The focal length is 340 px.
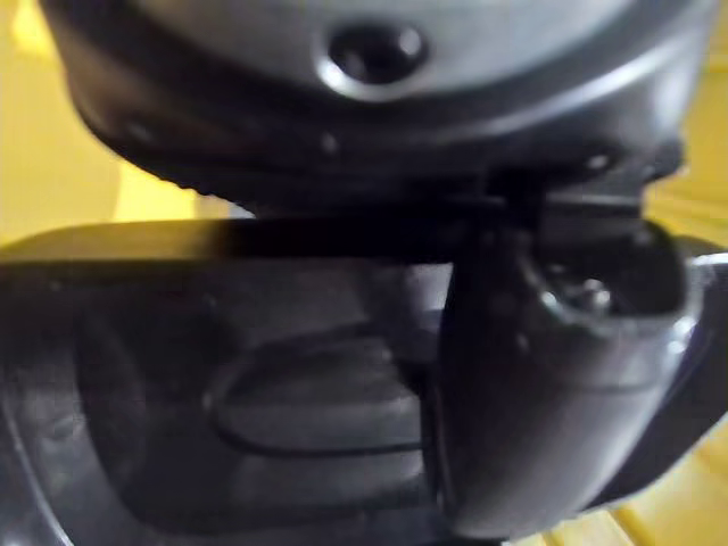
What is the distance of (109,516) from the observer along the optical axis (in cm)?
9.7

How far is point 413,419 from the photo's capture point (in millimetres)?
102

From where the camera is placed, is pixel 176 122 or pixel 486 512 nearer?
pixel 176 122

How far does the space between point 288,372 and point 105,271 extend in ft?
0.153

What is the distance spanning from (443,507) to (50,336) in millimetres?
100

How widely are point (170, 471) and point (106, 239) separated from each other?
68mm

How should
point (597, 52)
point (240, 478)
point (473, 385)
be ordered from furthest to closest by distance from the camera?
1. point (240, 478)
2. point (473, 385)
3. point (597, 52)

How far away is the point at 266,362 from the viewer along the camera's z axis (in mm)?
88

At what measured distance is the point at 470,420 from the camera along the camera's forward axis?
67 mm

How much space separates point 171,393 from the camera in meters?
0.089

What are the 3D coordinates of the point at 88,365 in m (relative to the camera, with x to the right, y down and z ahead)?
(-0.071, 0.018, 0.082)

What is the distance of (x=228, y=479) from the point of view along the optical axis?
10.3 centimetres

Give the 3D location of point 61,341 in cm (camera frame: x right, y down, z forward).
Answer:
(-7.3, 1.2, 7.8)

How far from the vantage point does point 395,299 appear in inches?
3.27

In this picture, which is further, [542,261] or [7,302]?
[7,302]

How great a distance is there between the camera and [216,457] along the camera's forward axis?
99 mm

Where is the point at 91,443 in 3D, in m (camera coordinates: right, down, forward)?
(-0.077, 0.041, 0.090)

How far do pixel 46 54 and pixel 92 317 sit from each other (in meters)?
0.171

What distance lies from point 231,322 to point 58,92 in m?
0.186

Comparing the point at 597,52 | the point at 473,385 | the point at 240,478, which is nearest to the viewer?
the point at 597,52

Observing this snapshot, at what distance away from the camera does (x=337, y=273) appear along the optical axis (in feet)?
0.253

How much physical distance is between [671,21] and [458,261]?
0.042 meters
